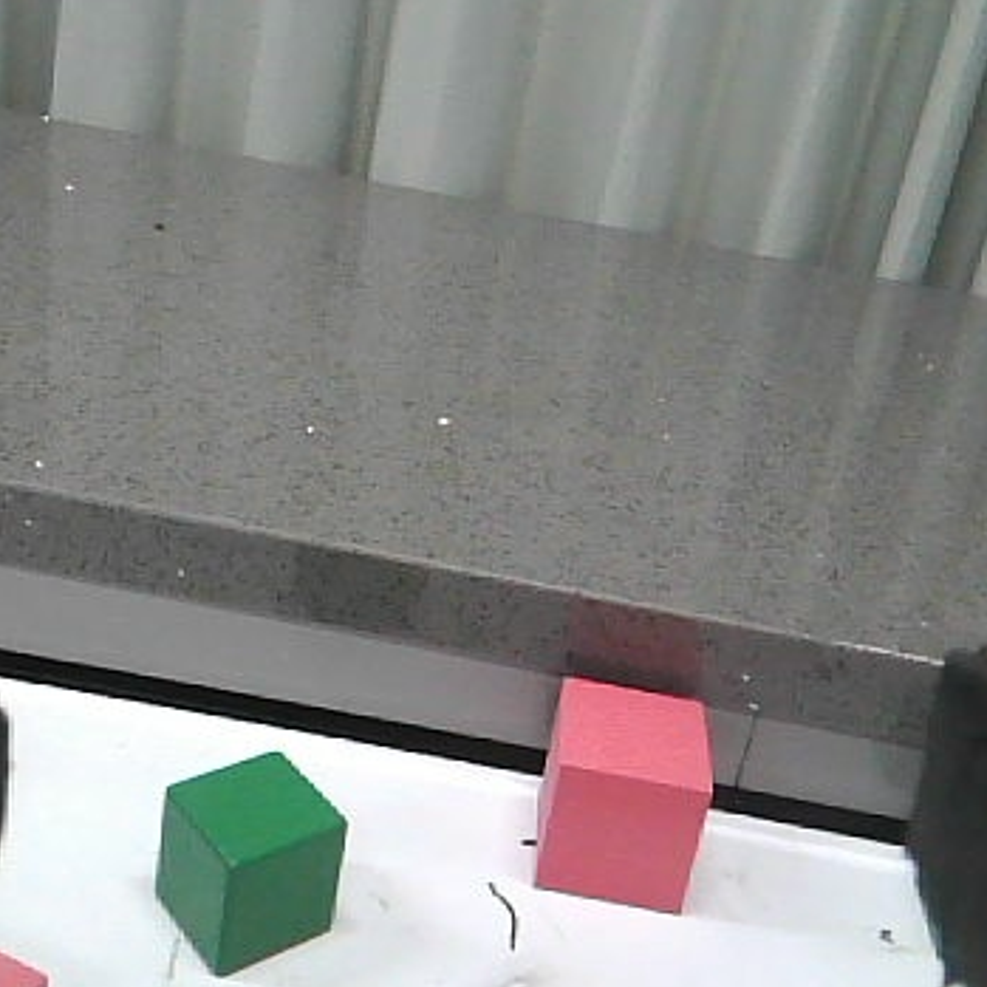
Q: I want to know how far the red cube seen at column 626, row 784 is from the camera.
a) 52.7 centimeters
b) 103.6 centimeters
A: a
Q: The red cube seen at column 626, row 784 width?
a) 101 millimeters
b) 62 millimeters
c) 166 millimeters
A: b
